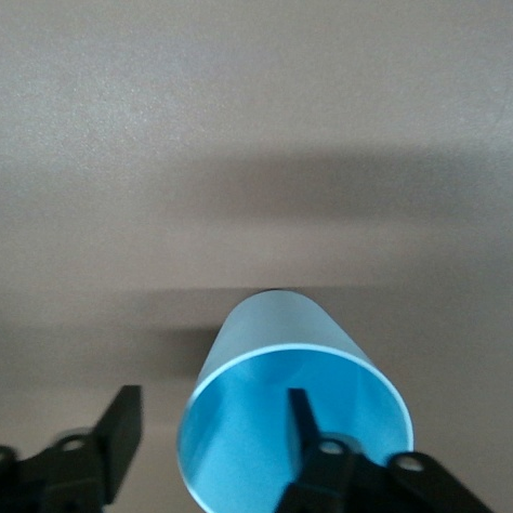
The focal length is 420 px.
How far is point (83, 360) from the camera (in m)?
0.223
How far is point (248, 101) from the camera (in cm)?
18.8
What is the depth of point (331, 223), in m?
0.202
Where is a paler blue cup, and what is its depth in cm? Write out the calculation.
Location: (277, 343)
Edge pixels: (178, 444), (367, 357)
Size in the image = √((367 − 178)² + (444 − 357)²) = 208 px
True size ≈ 6.9 cm
Depth = focal length × true size / size in the image = 420 × 6.9 / 208 = 13.9 cm
